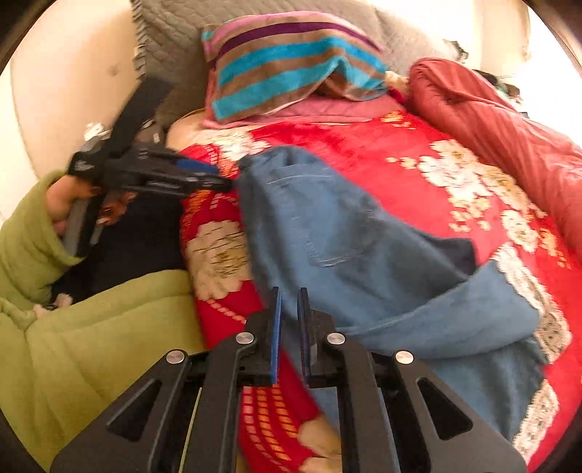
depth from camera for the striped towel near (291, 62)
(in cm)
Around 43.5 centimetres.
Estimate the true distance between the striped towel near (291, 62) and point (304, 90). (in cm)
Best guess: 8.8 centimetres.
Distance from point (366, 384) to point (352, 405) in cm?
Approximately 0.9 centimetres.
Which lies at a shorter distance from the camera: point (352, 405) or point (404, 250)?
The nearer one is point (352, 405).
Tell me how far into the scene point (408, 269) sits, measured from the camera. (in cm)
Roughly 17.7 centimetres.
